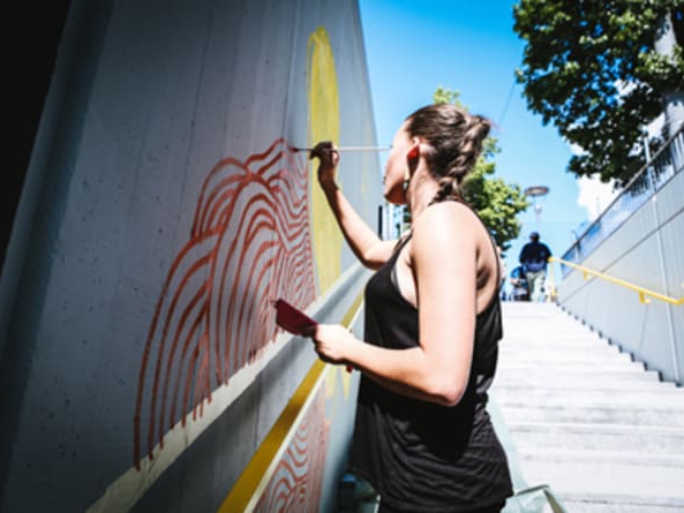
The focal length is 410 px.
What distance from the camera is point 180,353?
719 mm

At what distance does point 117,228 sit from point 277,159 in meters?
0.78

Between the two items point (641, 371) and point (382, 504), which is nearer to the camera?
point (382, 504)

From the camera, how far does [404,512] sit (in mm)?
916

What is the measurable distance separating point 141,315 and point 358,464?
2.34 ft

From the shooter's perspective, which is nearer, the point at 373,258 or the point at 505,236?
the point at 373,258

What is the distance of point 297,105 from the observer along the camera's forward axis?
1518 millimetres

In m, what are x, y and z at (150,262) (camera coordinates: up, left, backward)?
(-0.01, 0.29, -0.62)

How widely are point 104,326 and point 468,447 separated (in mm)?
807

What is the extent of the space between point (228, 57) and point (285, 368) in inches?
39.5

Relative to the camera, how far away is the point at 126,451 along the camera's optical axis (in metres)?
0.58

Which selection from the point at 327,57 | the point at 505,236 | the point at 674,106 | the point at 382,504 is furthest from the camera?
the point at 505,236

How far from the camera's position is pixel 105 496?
1.76ft

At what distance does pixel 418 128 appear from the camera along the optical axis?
1.21m

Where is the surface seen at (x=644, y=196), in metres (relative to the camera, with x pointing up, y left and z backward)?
(0.91, -4.58, -6.28)

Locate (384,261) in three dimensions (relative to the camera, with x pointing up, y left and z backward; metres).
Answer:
(-0.02, -0.16, -1.52)

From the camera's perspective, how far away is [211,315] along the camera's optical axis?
2.76 ft

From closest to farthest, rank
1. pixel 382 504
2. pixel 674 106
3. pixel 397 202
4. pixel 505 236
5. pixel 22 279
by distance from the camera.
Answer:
pixel 22 279 → pixel 382 504 → pixel 397 202 → pixel 674 106 → pixel 505 236

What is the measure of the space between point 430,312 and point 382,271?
0.82 feet

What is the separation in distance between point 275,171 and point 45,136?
84cm

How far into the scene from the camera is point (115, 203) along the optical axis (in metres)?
0.54

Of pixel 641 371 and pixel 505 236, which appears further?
pixel 505 236

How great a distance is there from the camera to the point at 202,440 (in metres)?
0.81
